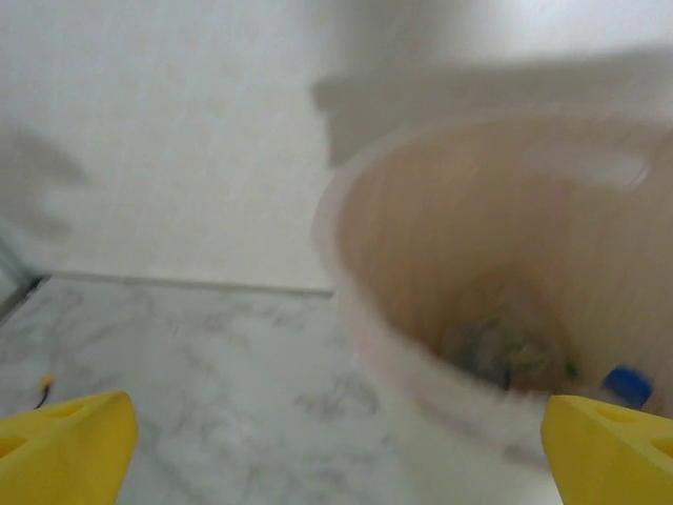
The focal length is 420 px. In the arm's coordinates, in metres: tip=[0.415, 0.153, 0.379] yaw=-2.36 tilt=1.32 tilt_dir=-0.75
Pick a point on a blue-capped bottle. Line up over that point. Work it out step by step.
Blue-capped bottle: at (628, 384)
Where the gripper would land: below the picture
Gap right in the picture ≈ 0.212 m
Gap up in the picture ≈ 0.158 m
Picture right, in the arm's axes = (cos(yaw), sin(yaw)) = (cos(-2.36), sin(-2.36)) = (-0.710, -0.704)
Picture up, in the arm's axes = (-sin(yaw), cos(yaw)) = (0.704, -0.710)
Move = gap right · picture right + gap up · picture up = 0.212 · (-0.710, -0.704) + 0.158 · (0.704, -0.710) = (-0.039, -0.261) m
New position = tip + move = (0.415, 0.153) + (-0.039, -0.261) = (0.376, -0.108) m
Length of the move = √((-0.039)² + (-0.261)²) = 0.264 m
Lined up to begin with (within 0.02 m)? 0.264 ≥ 0.02, so no
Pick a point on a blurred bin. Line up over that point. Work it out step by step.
Blurred bin: at (505, 262)
Where the gripper would land: below the picture
Gap right in the picture ≈ 0.133 m
Gap up in the picture ≈ 0.262 m
Picture right, in the arm's axes = (cos(yaw), sin(yaw)) = (cos(-2.36), sin(-2.36)) = (-0.710, -0.704)
Picture up, in the arm's axes = (-sin(yaw), cos(yaw)) = (0.704, -0.710)
Move = gap right · picture right + gap up · picture up = 0.133 · (-0.710, -0.704) + 0.262 · (0.704, -0.710) = (0.090, -0.280) m
New position = tip + move = (0.415, 0.153) + (0.090, -0.280) = (0.505, -0.127) m
Length of the move = √(0.090² + (-0.280)²) = 0.294 m
Lined up to begin with (within 0.02 m)? 0.294 ≥ 0.02, so no
